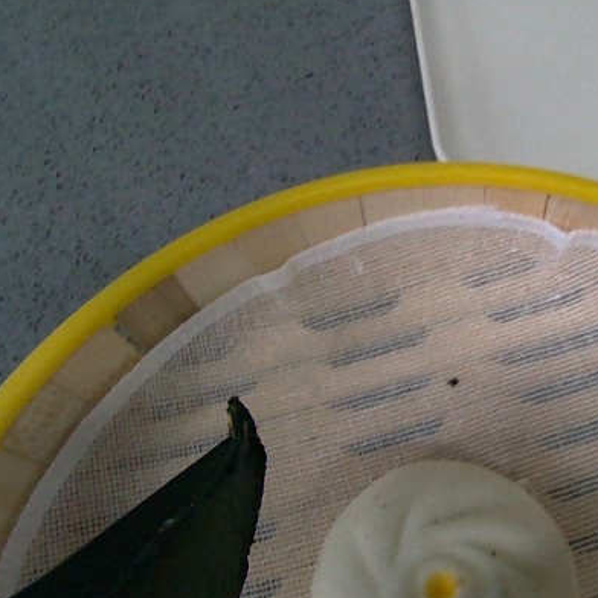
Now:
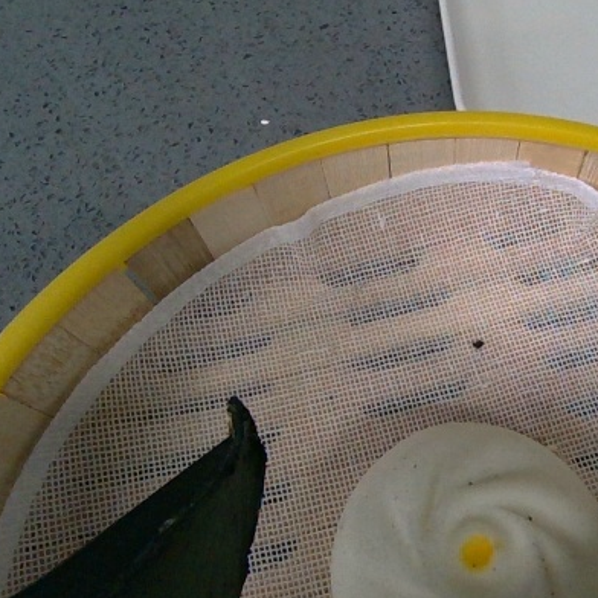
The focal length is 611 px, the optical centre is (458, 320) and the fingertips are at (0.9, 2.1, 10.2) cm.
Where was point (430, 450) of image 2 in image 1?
[400, 489]
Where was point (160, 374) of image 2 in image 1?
[151, 421]
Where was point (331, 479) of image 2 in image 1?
[314, 518]
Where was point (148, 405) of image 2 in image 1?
[140, 450]
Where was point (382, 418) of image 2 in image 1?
[361, 457]
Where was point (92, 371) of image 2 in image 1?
[85, 421]
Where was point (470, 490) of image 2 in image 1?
[435, 528]
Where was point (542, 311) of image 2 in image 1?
[515, 348]
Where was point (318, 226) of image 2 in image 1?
[298, 274]
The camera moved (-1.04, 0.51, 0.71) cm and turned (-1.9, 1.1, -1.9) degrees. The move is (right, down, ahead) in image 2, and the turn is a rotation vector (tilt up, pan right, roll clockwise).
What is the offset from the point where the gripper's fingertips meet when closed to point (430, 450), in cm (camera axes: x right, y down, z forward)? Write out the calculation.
Same point in image 1: (400, 489)
Lens distortion: small
Corrected for the turn = (400, 489) rotated by (1.9, -1.1, 1.9) degrees = (383, 466)
Parallax in x = 383 - 430 = -47 px
Pixels from centre = 383 - 458 = -75 px
Depth = (focal length * move right - pixels from centre * move ahead) / parallax = (611 * (-1.04) - (-75) * 0.71) / (-47) = (-635.44 - (-53.25)) / (-47) = -582.19 / (-47) = 12.4 cm
Right of the camera = (x - centre x) * depth / focal length = (430 - 458) * 12.4 / 611 = -0.6 cm
Down from the camera = (y - centre y) * depth / focal length = (450 - 320) * 12.4 / 611 = 2.6 cm
From the fingertips = (right, down, depth) - fingertips = (-0.6, 2.6, 12.4) - (0.9, 2.1, 10.2) = (-1.5, 0.5, 2.2) cm
Between the fingers? no
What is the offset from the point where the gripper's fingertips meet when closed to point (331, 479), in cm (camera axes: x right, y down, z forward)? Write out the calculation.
Same point in image 1: (314, 518)
Lens distortion: small
Corrected for the turn = (314, 518) rotated by (1.9, -1.1, 1.9) degrees = (297, 492)
Parallax in x = 297 - 331 = -34 px
Pixels from centre = 297 - 458 = -161 px
Depth = (focal length * move right - pixels from centre * move ahead) / parallax = (611 * (-1.04) - (-161) * 0.71) / (-34) = (-635.44 - (-114.31)) / (-34) = -521.13 / (-34) = 15.3 cm
Right of the camera = (x - centre x) * depth / focal length = (331 - 458) * 15.3 / 611 = -3.2 cm
Down from the camera = (y - centre y) * depth / focal length = (479 - 320) * 15.3 / 611 = 4.0 cm
From the fingertips = (right, down, depth) - fingertips = (-3.2, 4.0, 15.3) - (0.9, 2.1, 10.2) = (-4.1, 1.9, 5.1) cm
Between the fingers? no
